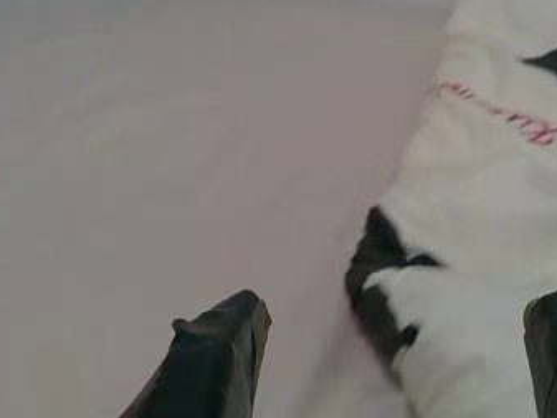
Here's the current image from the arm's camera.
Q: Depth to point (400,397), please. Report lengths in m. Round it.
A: 0.43 metres
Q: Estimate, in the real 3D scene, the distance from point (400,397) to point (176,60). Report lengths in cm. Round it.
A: 54 centimetres
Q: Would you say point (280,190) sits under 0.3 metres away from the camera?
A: no
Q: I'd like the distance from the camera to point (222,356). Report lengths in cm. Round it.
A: 8 centimetres
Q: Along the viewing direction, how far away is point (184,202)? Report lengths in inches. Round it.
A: 24 inches
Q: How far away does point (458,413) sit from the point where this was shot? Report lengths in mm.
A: 334 millimetres
